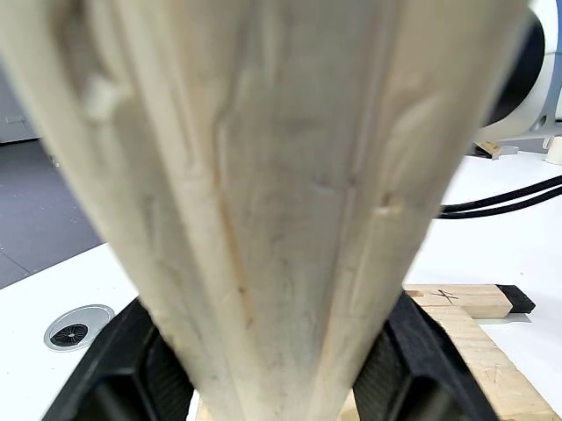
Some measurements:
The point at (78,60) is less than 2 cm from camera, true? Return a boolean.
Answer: False
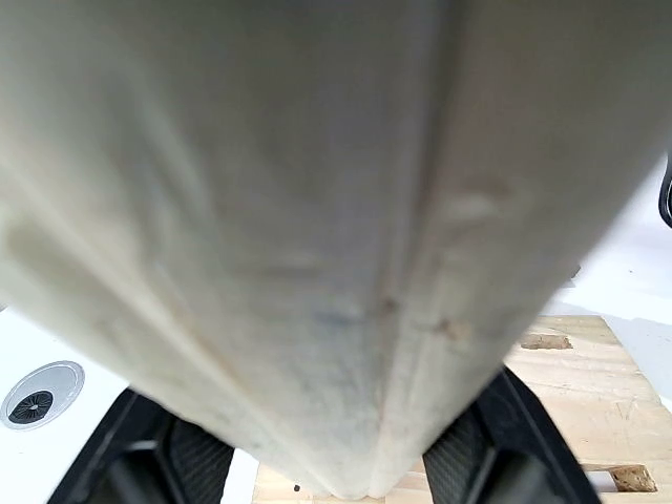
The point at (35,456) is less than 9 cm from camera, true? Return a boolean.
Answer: False
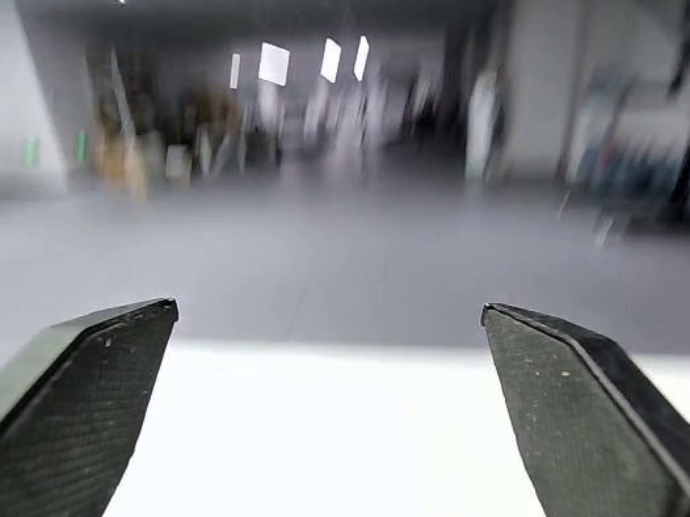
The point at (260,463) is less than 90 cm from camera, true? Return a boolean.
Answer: True
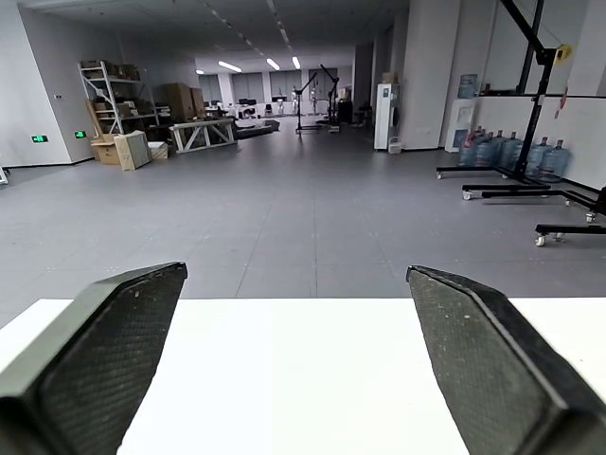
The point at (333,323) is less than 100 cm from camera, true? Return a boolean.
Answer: True
